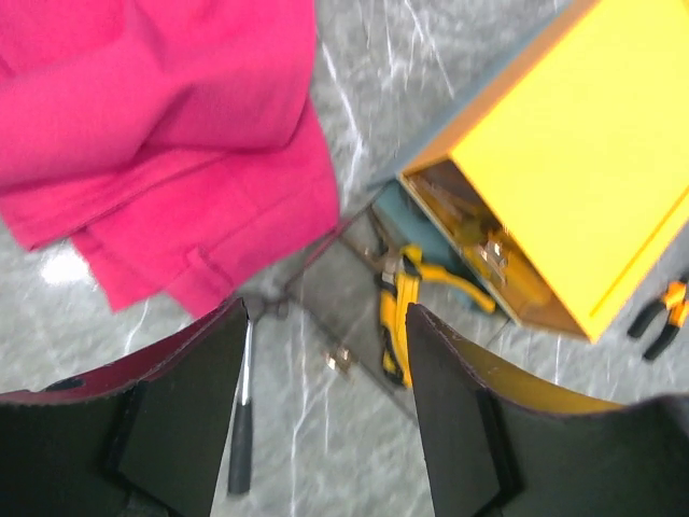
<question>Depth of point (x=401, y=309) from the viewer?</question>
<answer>about 37.4 centimetres</answer>
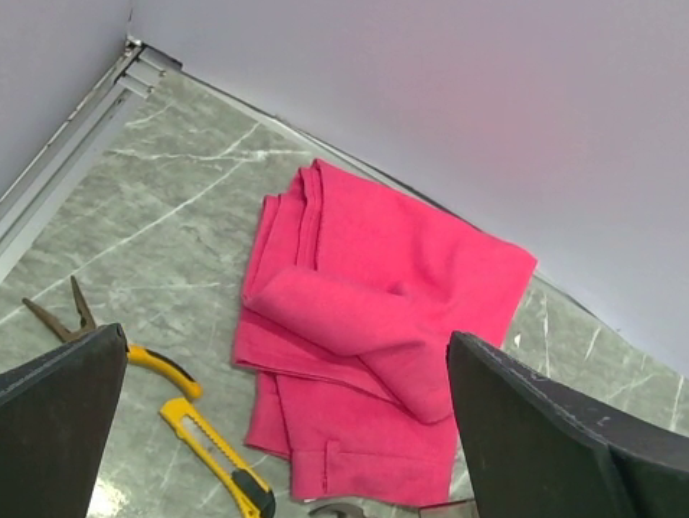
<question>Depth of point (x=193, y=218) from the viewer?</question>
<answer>about 55.1 centimetres</answer>
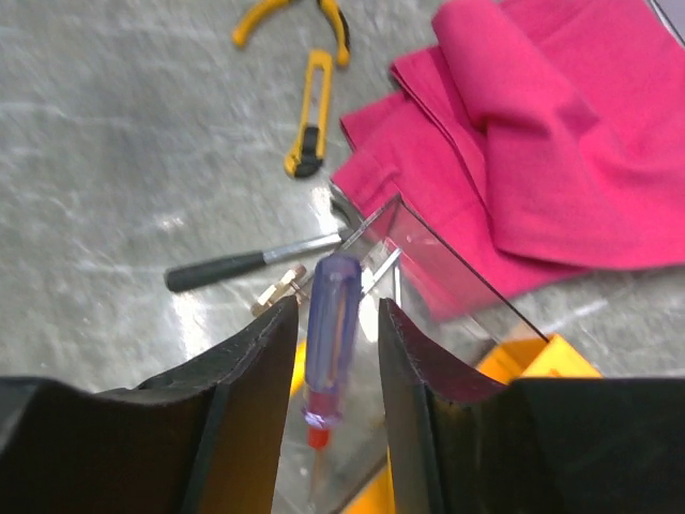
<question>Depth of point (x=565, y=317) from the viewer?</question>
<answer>about 35.1 centimetres</answer>
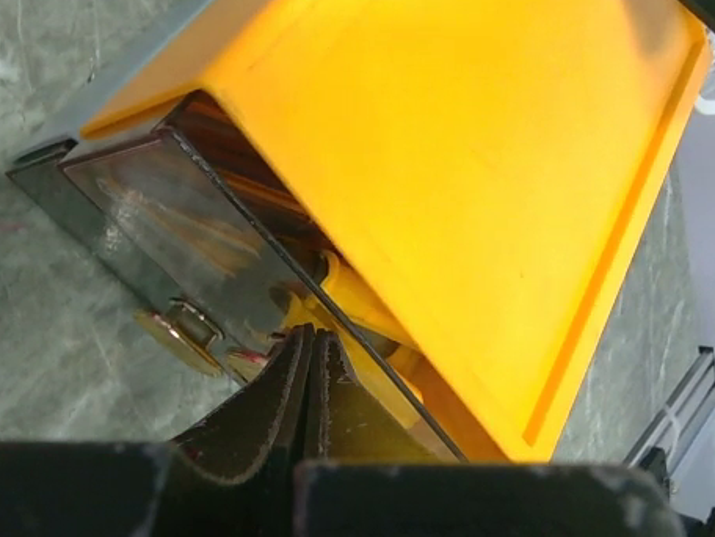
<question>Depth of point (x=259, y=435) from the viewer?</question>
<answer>about 8.2 centimetres</answer>
